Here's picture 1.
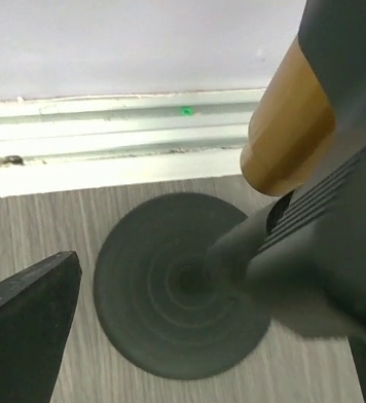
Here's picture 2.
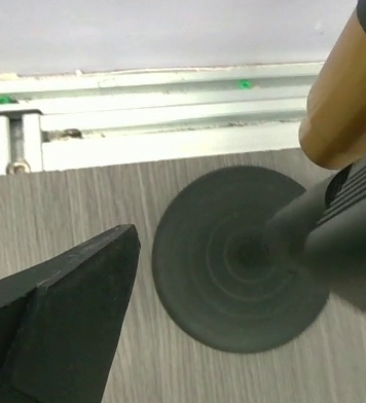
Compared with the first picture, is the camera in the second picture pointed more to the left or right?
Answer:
Left
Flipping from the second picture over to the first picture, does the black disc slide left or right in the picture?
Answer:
Left
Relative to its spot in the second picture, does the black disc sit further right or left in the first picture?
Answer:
Left
